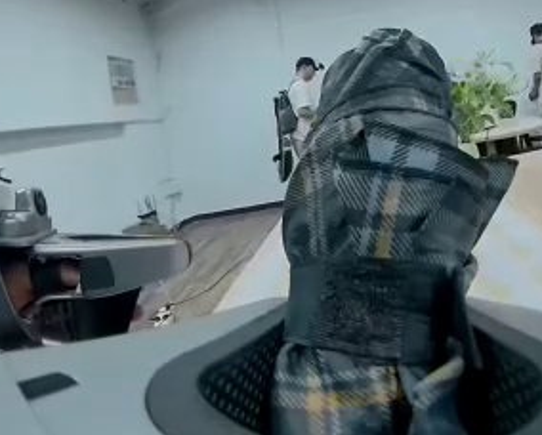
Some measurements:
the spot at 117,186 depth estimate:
3.234 m.
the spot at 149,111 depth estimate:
3.620 m.
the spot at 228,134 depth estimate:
3.653 m.
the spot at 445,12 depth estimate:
2.288 m.
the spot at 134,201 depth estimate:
3.454 m.
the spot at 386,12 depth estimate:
2.541 m.
